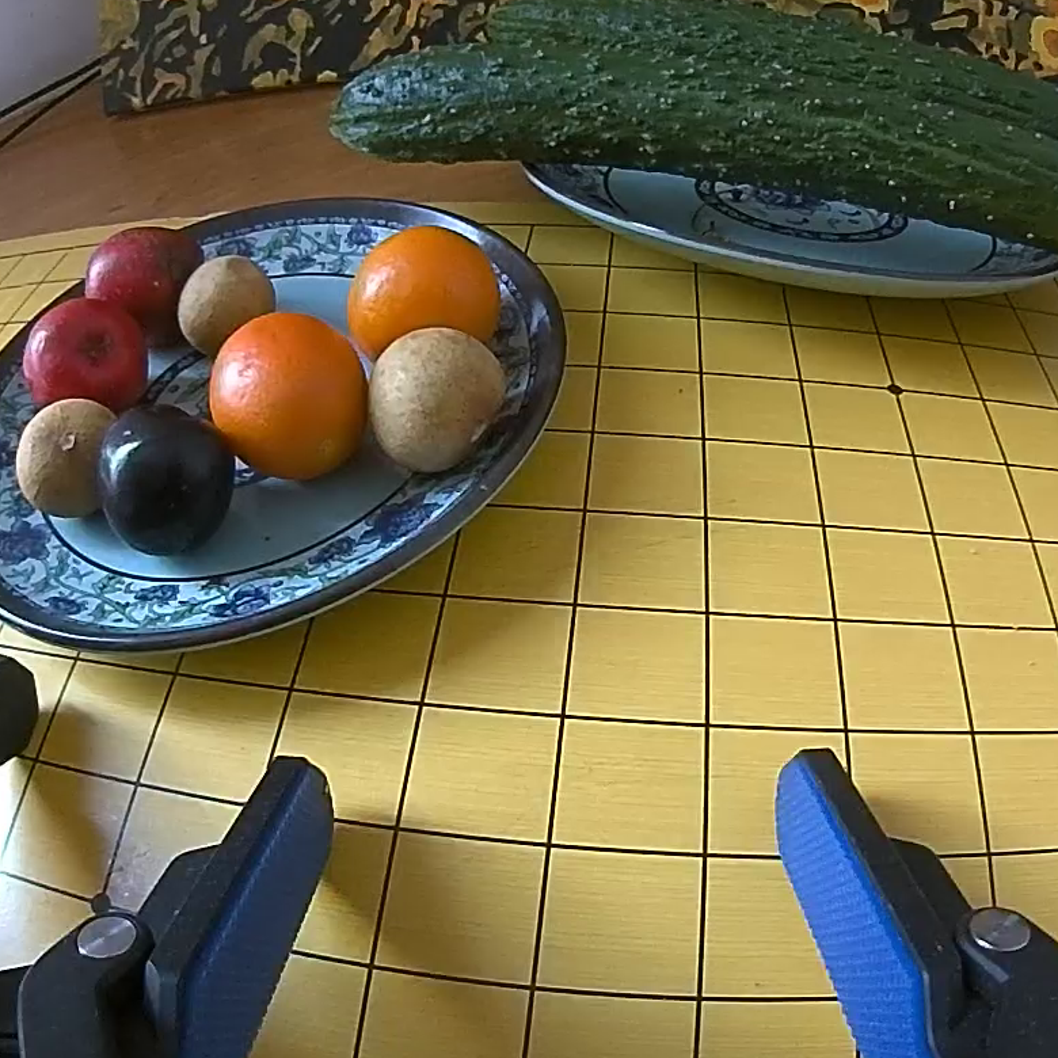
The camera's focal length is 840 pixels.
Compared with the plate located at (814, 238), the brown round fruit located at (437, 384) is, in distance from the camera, closer.
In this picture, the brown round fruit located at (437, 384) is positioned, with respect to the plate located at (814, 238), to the left.
